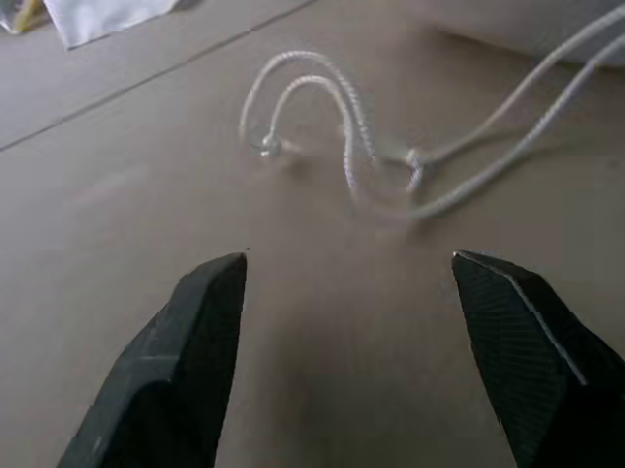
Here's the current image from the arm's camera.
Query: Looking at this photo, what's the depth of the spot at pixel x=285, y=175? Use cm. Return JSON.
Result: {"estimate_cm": 14.3}
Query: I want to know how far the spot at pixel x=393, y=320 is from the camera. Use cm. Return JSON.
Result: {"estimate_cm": 10.5}
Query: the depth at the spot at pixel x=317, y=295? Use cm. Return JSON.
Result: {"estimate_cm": 11.2}
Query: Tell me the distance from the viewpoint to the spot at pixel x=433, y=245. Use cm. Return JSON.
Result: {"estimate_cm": 11.7}
